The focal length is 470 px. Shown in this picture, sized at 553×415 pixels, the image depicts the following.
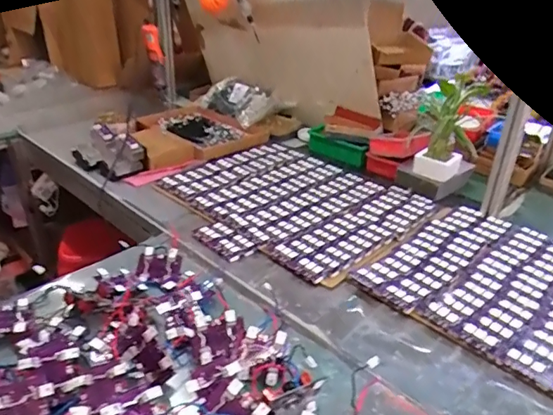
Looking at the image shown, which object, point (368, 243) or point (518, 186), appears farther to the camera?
point (518, 186)

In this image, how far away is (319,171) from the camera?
1.469 m

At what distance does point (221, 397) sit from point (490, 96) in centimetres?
182.3

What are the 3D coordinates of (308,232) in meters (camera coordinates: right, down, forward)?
(0.079, 0.061, 1.164)

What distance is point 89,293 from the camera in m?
0.937

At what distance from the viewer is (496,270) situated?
3.424 ft

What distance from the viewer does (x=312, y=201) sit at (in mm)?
1292

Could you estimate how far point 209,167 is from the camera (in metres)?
1.441

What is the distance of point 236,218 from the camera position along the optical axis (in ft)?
3.947

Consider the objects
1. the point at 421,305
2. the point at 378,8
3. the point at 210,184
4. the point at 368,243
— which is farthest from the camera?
the point at 378,8

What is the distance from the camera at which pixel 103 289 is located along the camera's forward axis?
0.925 metres

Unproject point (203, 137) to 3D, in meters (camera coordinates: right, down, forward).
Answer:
(-0.252, -0.242, 1.639)

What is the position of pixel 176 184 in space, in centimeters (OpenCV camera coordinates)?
(-28.5, -6.5, 134.8)

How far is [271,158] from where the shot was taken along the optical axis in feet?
5.012

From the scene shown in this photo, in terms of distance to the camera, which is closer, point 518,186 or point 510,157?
point 510,157

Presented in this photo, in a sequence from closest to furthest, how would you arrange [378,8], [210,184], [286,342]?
[286,342]
[210,184]
[378,8]

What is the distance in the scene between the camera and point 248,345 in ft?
2.517

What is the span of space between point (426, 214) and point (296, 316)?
519 mm

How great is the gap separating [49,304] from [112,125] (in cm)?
73.0

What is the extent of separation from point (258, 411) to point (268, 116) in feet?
4.337

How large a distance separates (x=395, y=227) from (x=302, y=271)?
0.988 ft

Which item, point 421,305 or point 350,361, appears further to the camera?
point 421,305

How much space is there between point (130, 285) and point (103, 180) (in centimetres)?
51.6
